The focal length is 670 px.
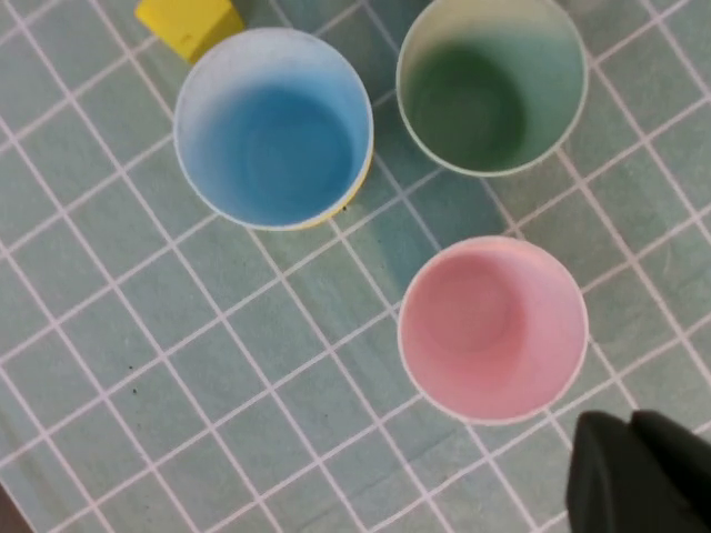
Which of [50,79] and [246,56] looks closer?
[246,56]

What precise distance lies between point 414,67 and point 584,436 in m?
0.25

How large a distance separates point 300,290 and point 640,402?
0.18m

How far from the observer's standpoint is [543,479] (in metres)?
0.35

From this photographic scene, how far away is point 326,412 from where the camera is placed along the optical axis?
0.35 meters

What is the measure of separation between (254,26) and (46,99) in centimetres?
11.6

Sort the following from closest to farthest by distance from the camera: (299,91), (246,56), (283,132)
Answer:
(246,56) < (299,91) < (283,132)

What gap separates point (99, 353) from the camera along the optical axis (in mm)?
359

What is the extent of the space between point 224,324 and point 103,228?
0.08 meters

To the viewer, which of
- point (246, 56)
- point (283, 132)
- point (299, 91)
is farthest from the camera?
point (283, 132)

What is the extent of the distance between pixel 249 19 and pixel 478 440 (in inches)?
9.85

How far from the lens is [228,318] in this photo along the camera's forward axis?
355mm

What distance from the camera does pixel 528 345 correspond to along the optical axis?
33.0 centimetres

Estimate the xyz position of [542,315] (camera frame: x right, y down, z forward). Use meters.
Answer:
(0.096, 0.020, 0.329)

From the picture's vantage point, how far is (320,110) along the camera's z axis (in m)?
0.33

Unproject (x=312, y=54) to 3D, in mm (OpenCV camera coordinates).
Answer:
(-14, -89, 272)

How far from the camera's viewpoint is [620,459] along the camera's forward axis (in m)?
0.09

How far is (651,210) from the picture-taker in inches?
13.55

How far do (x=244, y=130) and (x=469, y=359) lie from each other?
159 mm

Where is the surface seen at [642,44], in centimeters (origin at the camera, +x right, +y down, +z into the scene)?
(15.0, -11.7, 34.2)

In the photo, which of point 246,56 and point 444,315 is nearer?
point 246,56

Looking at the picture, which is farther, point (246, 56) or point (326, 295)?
point (326, 295)

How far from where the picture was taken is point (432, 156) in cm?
31.4
